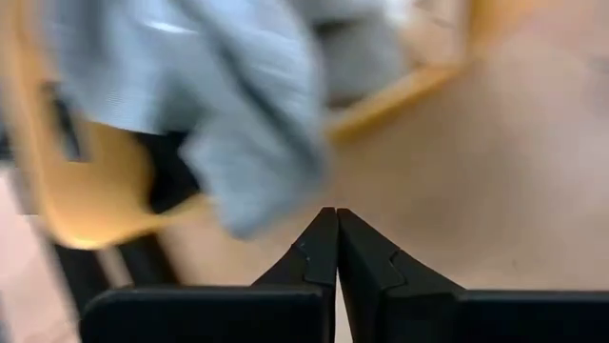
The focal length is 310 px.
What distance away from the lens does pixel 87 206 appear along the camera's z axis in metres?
0.140

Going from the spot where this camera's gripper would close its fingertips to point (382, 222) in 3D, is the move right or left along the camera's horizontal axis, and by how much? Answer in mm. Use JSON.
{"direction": "right", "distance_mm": 27}

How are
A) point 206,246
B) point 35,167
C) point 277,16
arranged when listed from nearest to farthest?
1. point 277,16
2. point 35,167
3. point 206,246

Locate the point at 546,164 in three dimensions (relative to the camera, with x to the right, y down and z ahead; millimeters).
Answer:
(103, -4, 131)

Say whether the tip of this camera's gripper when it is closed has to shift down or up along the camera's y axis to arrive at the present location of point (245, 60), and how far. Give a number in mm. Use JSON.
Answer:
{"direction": "up", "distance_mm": 58}

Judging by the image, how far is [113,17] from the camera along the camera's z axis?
11.3 centimetres

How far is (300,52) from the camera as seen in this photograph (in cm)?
10.2

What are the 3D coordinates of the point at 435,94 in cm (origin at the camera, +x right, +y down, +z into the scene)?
(6.2, -3.9, 14.8)

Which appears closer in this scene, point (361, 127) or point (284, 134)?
point (284, 134)

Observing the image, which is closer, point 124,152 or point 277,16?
point 277,16

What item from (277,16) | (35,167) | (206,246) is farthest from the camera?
(206,246)

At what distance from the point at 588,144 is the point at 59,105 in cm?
23.8

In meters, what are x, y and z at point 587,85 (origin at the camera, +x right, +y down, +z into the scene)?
(0.118, -0.038, 0.128)

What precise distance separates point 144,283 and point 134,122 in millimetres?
113

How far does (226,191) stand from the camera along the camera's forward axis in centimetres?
11.0

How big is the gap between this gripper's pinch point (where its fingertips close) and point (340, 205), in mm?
50

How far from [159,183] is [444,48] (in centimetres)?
15.4

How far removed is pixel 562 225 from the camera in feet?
0.417

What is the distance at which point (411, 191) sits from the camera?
0.488ft

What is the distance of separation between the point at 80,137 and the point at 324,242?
0.458 ft

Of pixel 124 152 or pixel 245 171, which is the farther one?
pixel 124 152

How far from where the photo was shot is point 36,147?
5.37 inches

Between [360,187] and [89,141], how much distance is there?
0.447ft

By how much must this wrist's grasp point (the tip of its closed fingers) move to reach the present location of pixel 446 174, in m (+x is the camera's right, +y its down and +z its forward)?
(0.055, -0.019, 0.034)

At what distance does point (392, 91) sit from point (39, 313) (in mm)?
287

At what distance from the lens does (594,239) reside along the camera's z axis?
0.123 metres

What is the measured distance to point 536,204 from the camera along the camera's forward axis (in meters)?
0.131
